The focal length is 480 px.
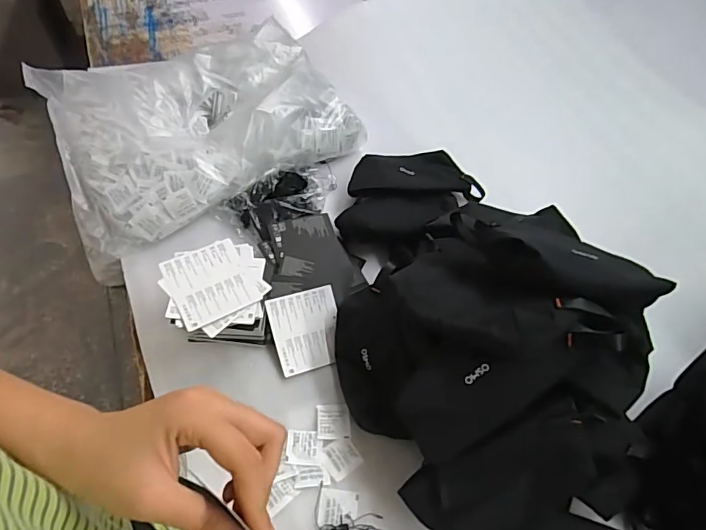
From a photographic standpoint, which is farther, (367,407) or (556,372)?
(367,407)

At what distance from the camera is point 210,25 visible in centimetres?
103.0

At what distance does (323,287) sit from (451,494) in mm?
288

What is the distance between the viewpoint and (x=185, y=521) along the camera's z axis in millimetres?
240

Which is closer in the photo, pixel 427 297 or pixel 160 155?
pixel 427 297

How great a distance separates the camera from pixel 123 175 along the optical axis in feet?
2.218

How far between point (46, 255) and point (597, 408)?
1639 mm

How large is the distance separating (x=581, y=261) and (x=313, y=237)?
352mm

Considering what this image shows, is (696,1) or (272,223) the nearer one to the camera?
(272,223)

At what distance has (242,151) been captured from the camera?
0.702 m

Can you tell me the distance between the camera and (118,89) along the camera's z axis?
29.30 inches

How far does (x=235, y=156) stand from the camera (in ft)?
2.295

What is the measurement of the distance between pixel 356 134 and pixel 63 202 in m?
1.304

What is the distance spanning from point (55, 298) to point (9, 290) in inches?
5.94

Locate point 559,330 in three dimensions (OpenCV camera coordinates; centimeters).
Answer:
(18.1, 5.7, 41.8)

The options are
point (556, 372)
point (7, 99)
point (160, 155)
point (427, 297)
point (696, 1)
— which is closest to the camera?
point (556, 372)

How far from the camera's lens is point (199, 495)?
243 mm

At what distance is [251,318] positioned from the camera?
54.3 centimetres

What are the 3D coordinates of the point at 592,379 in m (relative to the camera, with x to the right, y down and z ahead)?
(0.221, 0.106, 0.442)

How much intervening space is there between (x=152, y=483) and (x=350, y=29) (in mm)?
979

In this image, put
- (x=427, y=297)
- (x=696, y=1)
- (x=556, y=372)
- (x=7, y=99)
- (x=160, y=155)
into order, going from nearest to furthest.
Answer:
(x=556, y=372) < (x=427, y=297) < (x=160, y=155) < (x=696, y=1) < (x=7, y=99)

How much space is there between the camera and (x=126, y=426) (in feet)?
0.831

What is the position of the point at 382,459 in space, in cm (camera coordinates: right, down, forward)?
(3.5, 22.6, 55.6)
